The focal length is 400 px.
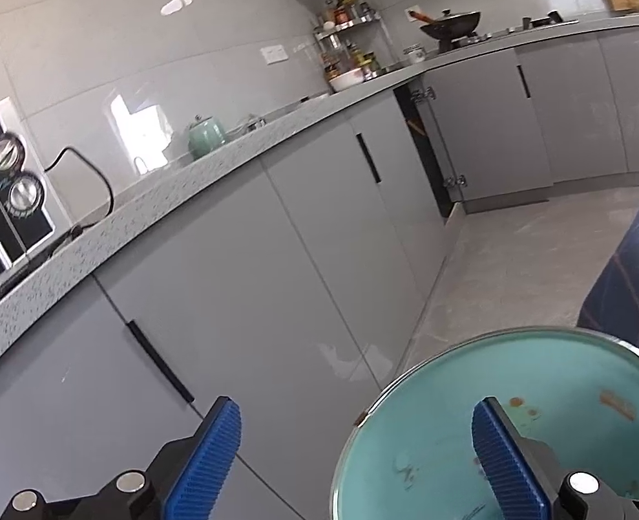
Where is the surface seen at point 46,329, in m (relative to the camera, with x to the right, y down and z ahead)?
(-0.330, 0.072, 0.393)

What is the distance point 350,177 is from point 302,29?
1464 mm

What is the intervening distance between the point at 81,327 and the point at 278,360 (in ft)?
1.21

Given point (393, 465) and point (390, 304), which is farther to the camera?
point (390, 304)

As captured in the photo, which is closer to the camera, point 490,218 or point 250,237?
point 250,237

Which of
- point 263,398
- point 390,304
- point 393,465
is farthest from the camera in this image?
point 390,304

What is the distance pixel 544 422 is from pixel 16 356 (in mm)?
552

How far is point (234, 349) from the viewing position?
630mm

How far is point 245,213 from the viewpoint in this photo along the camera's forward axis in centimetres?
69.4

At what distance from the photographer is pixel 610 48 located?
1151 mm

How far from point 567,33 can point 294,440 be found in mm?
1744

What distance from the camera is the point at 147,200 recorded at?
515 millimetres

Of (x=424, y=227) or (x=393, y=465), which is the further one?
(x=424, y=227)

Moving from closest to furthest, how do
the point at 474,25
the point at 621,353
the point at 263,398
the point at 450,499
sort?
the point at 621,353 < the point at 450,499 < the point at 263,398 < the point at 474,25

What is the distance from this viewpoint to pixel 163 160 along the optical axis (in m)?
1.23

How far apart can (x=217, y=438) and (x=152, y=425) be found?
474 mm

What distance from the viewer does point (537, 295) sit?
1165 mm

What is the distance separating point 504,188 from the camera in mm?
1740

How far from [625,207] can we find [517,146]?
1.842ft

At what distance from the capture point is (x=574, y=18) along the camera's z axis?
1.52 metres

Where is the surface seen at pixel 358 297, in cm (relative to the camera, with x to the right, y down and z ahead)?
(9.4, 9.0, 95.4)

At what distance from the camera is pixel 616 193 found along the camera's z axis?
1427 mm

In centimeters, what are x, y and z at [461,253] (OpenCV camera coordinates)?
(59.2, -3.3, 160.0)
